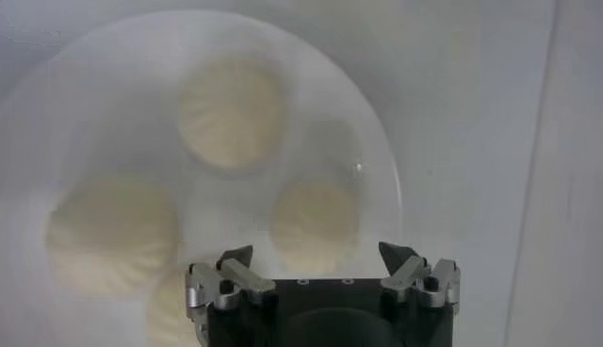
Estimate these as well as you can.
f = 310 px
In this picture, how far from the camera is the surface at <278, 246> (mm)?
270
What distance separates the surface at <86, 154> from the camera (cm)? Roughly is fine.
22
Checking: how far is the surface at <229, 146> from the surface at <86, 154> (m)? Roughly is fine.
0.10
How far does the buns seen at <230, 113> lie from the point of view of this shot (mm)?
249
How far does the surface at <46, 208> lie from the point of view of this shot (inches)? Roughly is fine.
8
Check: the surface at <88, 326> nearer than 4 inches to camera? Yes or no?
no
